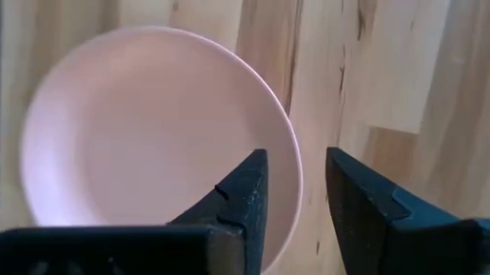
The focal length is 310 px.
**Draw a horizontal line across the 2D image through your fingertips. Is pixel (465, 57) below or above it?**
above

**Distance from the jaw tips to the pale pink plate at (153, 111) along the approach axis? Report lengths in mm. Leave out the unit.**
116

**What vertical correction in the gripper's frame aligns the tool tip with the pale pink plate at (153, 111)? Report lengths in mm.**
down: 27

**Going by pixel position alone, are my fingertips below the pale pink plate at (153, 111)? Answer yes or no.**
yes

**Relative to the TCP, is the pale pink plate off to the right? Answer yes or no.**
no

